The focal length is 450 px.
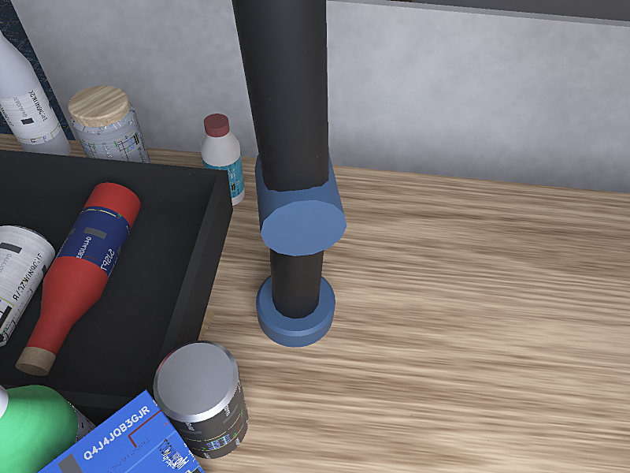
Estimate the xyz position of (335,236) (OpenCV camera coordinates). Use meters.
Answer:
(0.016, 0.000, 0.362)

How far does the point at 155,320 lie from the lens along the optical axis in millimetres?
510

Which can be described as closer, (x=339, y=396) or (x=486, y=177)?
(x=339, y=396)

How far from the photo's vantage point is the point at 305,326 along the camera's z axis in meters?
0.478

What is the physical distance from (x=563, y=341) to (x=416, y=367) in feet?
0.594

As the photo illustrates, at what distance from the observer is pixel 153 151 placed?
2.270ft

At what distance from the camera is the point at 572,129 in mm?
861

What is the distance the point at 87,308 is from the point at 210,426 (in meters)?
0.229

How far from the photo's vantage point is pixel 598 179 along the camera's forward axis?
950mm

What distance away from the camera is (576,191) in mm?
680

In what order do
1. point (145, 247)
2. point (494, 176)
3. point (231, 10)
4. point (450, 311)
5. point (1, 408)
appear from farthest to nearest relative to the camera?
1. point (494, 176)
2. point (231, 10)
3. point (145, 247)
4. point (450, 311)
5. point (1, 408)

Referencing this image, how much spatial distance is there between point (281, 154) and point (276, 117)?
0.030m

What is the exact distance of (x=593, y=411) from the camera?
470mm

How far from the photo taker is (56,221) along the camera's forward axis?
59.3 centimetres

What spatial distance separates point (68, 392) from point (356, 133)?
698 millimetres

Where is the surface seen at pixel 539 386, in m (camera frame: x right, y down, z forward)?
(0.243, 0.163, 0.484)

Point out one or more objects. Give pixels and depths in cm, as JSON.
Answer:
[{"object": "bottle", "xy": [79, 272], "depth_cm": 48.0}, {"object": "jar", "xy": [107, 124], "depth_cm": 55.7}, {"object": "can", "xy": [203, 397], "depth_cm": 34.0}]

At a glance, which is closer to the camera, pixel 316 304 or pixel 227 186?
pixel 316 304
